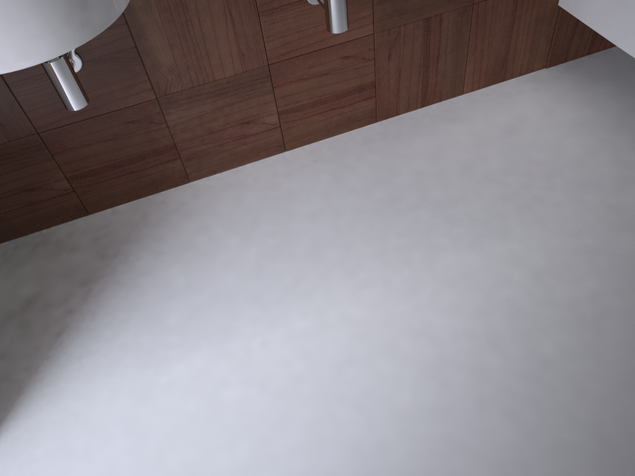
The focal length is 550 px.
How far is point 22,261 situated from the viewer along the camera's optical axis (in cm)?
158

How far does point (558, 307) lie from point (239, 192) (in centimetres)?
94

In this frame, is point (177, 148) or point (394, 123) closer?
point (177, 148)

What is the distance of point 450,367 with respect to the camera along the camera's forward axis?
4.05 ft

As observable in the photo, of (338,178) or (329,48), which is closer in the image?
(329,48)

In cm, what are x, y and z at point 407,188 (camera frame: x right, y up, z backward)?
(26, 14, -160)

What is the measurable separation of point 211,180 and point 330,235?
0.45m

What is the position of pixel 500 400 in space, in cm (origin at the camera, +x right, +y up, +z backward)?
(39, -35, -118)

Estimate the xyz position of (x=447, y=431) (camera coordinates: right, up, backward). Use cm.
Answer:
(27, -40, -115)

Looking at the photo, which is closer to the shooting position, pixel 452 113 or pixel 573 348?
pixel 573 348

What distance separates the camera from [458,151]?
5.51ft

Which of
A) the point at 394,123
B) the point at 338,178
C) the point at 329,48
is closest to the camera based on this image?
the point at 329,48

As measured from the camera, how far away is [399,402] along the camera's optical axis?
3.92 feet

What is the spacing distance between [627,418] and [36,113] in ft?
5.01

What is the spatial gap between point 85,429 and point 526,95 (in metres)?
1.62

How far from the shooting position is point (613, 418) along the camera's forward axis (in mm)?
1127

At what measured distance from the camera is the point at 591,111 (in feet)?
5.67

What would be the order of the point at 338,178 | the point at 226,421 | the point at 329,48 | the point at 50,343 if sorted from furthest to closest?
the point at 338,178 → the point at 329,48 → the point at 50,343 → the point at 226,421

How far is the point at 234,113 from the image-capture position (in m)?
1.59

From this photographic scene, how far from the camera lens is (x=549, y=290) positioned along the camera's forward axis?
52.5 inches

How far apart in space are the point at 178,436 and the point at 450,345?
2.11 feet

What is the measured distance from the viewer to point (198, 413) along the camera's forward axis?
123 cm

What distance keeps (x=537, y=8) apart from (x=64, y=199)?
5.05ft
